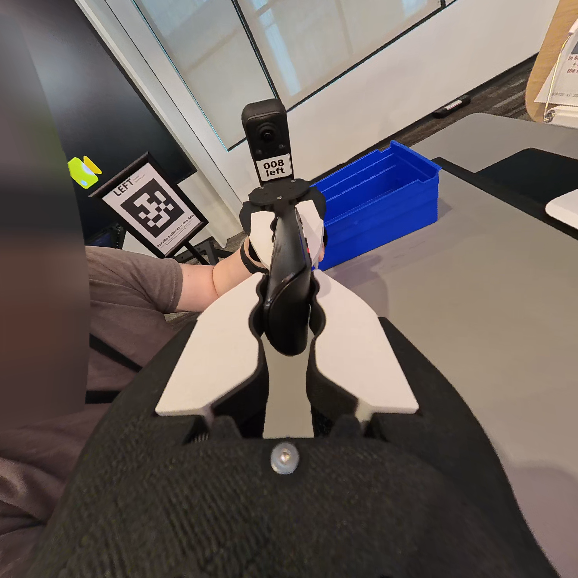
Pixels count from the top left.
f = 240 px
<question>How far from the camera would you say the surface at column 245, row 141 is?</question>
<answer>256 cm</answer>
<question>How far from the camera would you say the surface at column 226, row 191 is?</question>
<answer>266 cm</answer>
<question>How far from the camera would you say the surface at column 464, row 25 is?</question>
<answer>210 cm</answer>
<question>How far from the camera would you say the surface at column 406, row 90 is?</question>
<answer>236 cm</answer>
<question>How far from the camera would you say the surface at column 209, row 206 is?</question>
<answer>271 cm</answer>
